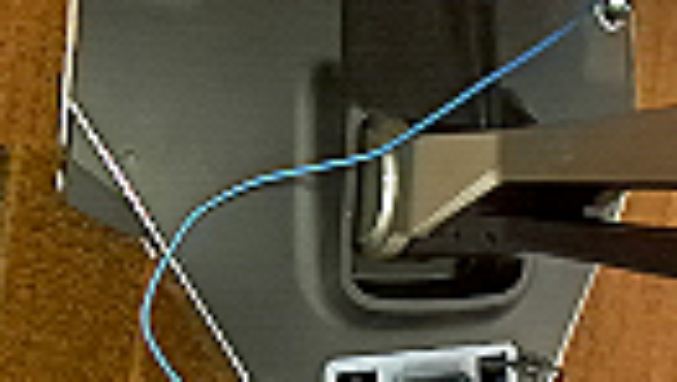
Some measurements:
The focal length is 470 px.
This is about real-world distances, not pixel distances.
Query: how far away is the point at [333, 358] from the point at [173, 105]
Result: The Euclidean distance from the point at [173, 105] to the point at [333, 358] measures 271 mm.
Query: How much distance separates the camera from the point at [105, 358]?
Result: The distance between the lens and the point at [105, 358] is 663 mm.
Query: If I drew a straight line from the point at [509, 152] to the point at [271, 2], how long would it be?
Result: The vector from the point at [509, 152] to the point at [271, 2] has a length of 266 mm.
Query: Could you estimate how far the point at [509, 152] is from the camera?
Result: The distance between the lens and the point at [509, 152] is 272 mm.
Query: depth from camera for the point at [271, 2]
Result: Relative to the camera, the point at [271, 2] sits at a depth of 428 mm.
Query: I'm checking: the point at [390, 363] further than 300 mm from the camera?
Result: Yes
